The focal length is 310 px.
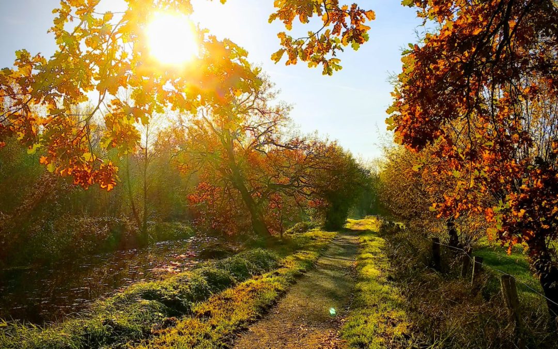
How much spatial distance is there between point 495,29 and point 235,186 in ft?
67.8

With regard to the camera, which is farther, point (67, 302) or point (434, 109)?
point (67, 302)

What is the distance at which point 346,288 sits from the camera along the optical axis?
1087cm

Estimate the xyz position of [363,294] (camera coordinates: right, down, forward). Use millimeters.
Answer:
(2657, 3747, 9703)

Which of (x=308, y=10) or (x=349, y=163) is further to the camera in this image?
(x=349, y=163)

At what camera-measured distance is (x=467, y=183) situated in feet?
19.8

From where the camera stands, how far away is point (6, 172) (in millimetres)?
22688

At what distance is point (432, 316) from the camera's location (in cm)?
656

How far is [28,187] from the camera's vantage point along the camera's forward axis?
2167 cm

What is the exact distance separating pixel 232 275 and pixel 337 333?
5.22 m

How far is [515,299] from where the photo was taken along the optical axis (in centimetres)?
576

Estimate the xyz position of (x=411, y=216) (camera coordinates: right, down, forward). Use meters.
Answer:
(8.27, 2.61, 19.38)

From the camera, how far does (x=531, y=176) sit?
16.3 ft

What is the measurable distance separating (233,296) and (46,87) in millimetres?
7380

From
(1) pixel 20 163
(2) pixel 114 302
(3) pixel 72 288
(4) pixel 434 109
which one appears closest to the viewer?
(4) pixel 434 109

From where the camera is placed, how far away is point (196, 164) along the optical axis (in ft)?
74.4

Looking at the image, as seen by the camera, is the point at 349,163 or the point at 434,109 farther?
the point at 349,163

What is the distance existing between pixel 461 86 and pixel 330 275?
10.2 meters

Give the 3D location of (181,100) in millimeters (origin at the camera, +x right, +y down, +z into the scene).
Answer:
(-1358, -1025, 4305)

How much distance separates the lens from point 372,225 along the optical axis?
134 feet

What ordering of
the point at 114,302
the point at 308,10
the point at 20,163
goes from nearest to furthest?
the point at 308,10
the point at 114,302
the point at 20,163

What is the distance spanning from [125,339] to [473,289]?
8.65 m

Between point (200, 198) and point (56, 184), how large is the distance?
1096cm
